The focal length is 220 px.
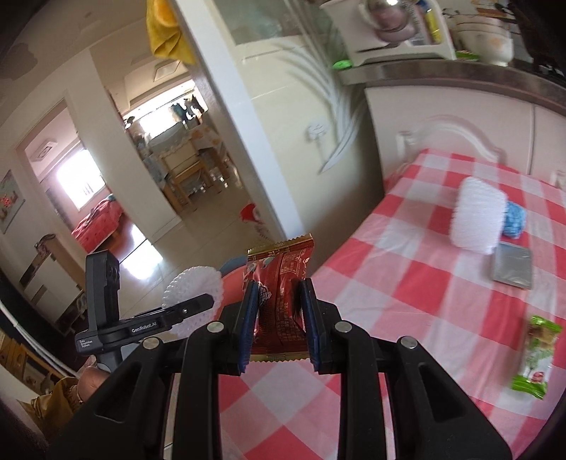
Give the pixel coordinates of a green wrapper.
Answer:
(534, 357)

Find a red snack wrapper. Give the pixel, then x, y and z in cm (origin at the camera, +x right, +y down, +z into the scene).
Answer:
[279,283], at (-0.1, 2.8, 11.4)

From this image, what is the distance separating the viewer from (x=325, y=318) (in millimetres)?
86

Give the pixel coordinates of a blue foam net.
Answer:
(514,219)

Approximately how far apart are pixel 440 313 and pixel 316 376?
13.7 centimetres

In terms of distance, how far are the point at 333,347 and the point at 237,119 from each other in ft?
1.197

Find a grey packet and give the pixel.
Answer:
(513,265)

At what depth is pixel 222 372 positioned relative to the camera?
0.063 m

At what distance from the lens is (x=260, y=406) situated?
163mm

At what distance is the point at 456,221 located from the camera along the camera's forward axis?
0.180 metres

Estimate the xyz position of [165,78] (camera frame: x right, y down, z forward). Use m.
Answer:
(-2.608, -3.474, 3.509)

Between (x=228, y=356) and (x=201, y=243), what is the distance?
171.7 centimetres

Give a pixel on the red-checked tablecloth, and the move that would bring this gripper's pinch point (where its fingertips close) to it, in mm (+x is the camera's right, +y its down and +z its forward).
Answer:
[406, 283], offset (138, 21, 75)

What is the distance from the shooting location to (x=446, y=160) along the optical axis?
32.4cm

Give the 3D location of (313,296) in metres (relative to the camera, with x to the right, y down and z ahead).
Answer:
(0.016, 0.032, 0.100)

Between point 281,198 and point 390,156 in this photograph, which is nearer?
point 281,198

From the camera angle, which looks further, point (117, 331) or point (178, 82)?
point (178, 82)

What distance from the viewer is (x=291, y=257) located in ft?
0.422

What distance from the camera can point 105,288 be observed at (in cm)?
16.2

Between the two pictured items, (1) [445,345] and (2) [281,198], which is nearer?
(1) [445,345]

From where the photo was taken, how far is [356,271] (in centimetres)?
24.7

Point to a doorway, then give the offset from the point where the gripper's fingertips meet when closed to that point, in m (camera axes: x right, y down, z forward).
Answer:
(159, 176), offset (-1.300, -0.619, 1.892)

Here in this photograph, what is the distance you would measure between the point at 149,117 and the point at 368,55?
183.73 inches
